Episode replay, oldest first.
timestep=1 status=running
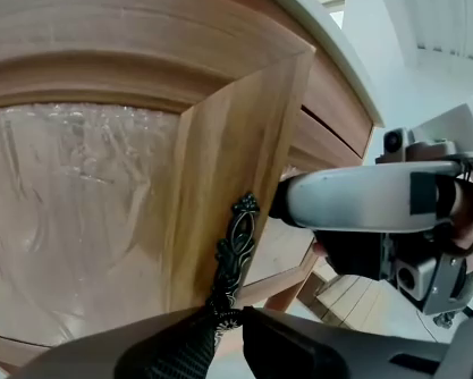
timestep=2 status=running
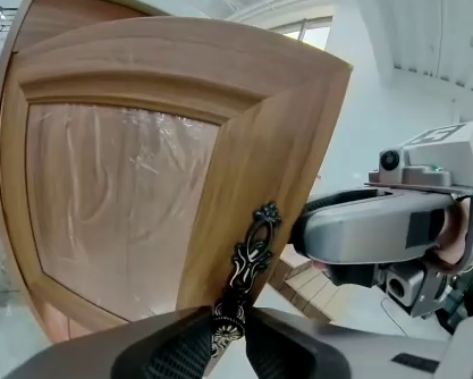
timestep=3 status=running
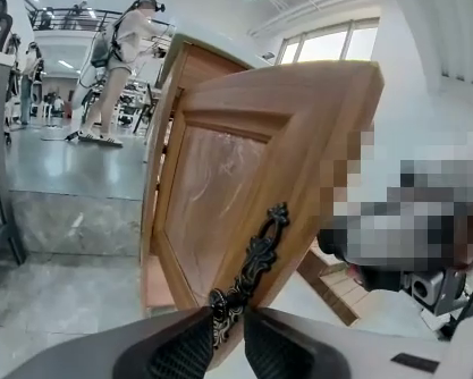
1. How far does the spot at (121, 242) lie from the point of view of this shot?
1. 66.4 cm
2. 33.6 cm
1
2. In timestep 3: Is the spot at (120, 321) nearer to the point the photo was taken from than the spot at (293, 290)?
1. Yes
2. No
1
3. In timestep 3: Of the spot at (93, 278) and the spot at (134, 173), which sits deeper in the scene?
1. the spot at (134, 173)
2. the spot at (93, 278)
1
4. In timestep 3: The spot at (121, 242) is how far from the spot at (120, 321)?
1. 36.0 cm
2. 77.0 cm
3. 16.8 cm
1
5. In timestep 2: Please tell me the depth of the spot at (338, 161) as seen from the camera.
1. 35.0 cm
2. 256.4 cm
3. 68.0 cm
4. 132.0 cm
2
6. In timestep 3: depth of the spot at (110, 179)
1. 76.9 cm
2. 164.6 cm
1
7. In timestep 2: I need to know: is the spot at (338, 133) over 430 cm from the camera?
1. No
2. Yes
1
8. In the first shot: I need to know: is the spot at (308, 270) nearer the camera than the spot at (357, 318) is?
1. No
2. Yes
2
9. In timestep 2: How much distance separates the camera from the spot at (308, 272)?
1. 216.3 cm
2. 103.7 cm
2
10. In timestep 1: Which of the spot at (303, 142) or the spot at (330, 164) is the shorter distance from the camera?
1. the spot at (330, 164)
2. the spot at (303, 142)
2
